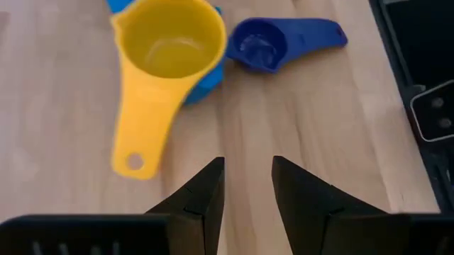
How far and in which direction is the yellow handle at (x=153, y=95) from the gripper's fingertips? Give it as x, y, z in cm using camera axes x right, y forward, z up.
=> (-5.8, 3.8, 4.1)
